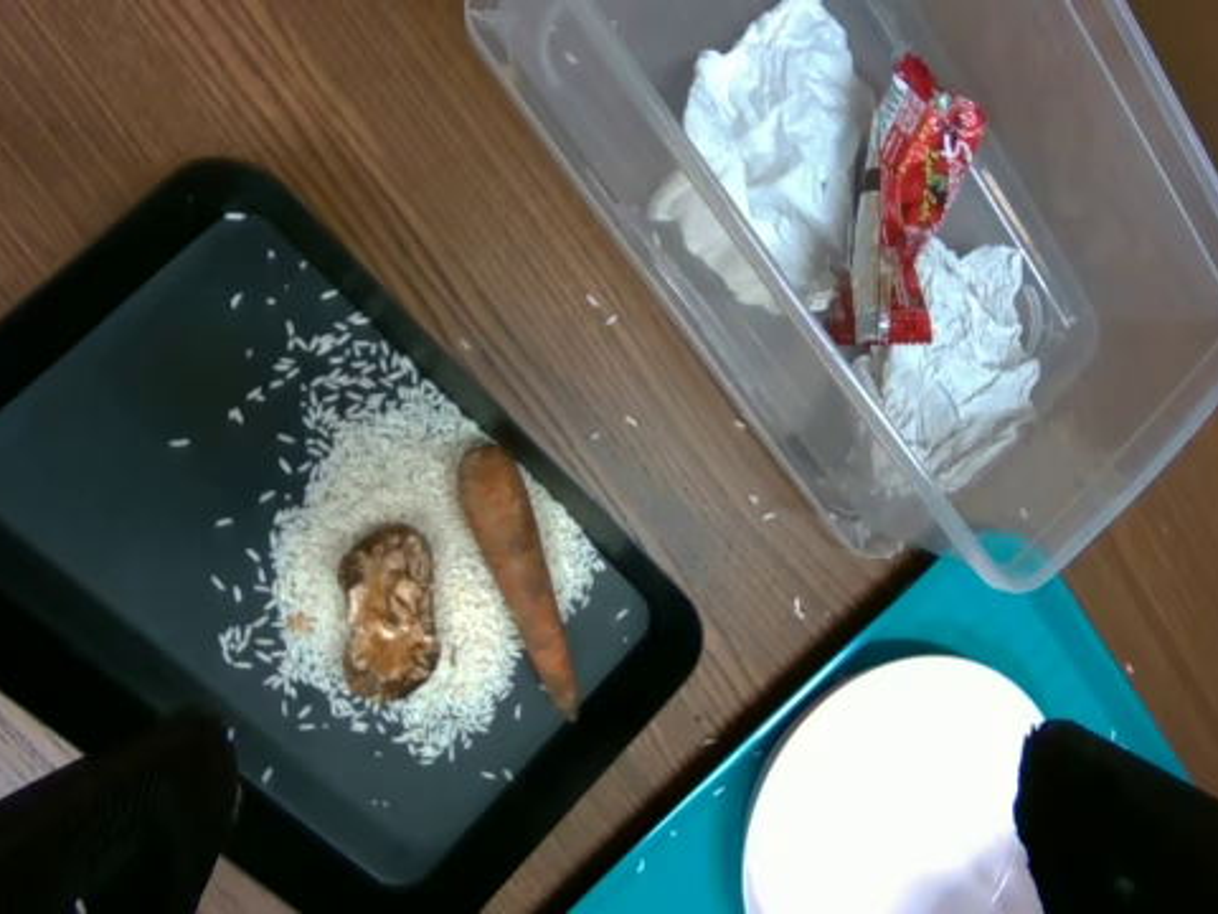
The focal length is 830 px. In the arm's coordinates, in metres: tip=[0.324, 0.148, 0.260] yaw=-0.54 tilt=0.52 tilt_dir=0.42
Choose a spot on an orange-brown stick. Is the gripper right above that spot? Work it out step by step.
Orange-brown stick: at (493, 496)
Going straight down, the gripper lands at: (428, 517)
Error right in the image ≈ 0.022 m
Error up in the image ≈ 0.011 m
Image right, in the arm's axes = (cos(yaw), sin(yaw)) = (cos(-0.54), sin(-0.54)) = (0.858, -0.514)
Image up, in the arm's axes = (-sin(yaw), cos(yaw)) = (0.514, 0.858)
Move = error right × image right + error up × image up = 0.022 × (0.858, -0.514) + 0.011 × (0.514, 0.858) = (0.025, -0.002) m
Target = tip + move = (0.324, 0.148) + (0.025, -0.002) = (0.349, 0.146) m
Distance to move = √(0.025² + (-0.002)²) = 0.025 m
Lined up (within 0.02 m)? 0.025 ≥ 0.02, so no
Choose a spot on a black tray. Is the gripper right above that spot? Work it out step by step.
Black tray: at (13, 511)
Going straight down, the gripper lands at: (428, 517)
Error right in the image ≈ -0.148 m
Error up in the image ≈ 0.004 m
Image right, in the arm's axes = (cos(yaw), sin(yaw)) = (cos(-0.54), sin(-0.54)) = (0.858, -0.514)
Image up, in the arm's axes = (-sin(yaw), cos(yaw)) = (0.514, 0.858)
Move = error right × image right + error up × image up = -0.148 × (0.858, -0.514) + 0.004 × (0.514, 0.858) = (-0.125, 0.080) m
Target = tip + move = (0.324, 0.148) + (-0.125, 0.080) = (0.199, 0.228) m
Distance to move = √((-0.125)² + 0.080²) = 0.148 m
Lined up (within 0.02 m)? 0.148 ≥ 0.02, so no
